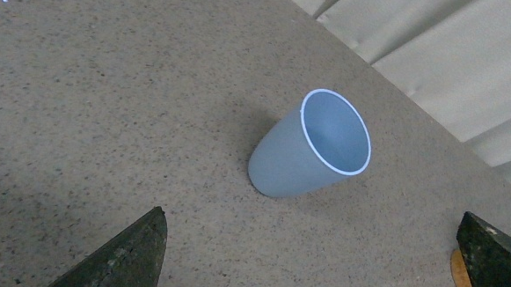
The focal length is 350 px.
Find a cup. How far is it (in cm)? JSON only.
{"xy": [295, 158], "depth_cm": 28.1}
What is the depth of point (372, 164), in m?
0.49
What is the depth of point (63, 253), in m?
0.23
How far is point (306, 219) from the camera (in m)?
0.37
